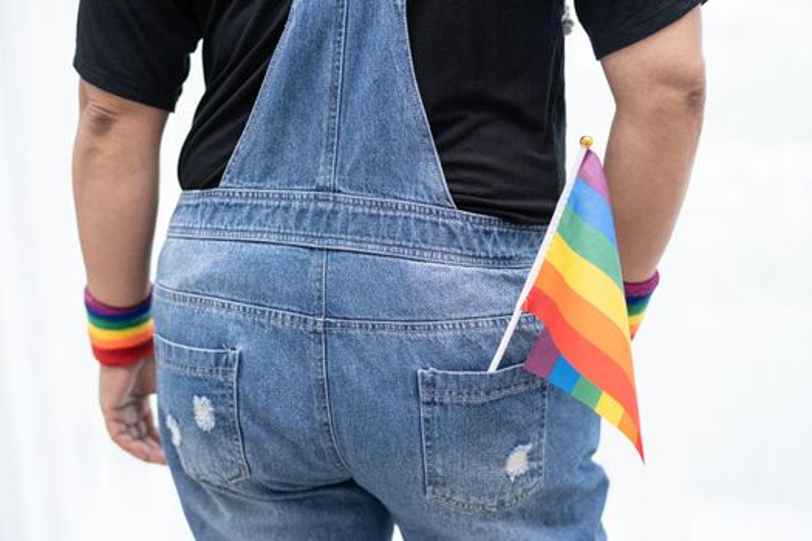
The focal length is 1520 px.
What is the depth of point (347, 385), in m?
1.473
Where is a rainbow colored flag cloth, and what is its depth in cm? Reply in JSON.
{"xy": [582, 303], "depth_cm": 144.2}
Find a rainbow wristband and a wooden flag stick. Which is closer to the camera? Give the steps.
Rainbow wristband: pixel (119, 331), depth ~ 184.3 cm
Wooden flag stick: pixel (540, 254), depth ~ 143.5 cm
Compare the depths: 143.5 < 184.3
Answer: wooden flag stick
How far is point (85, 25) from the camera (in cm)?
165.3
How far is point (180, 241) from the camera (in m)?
1.584
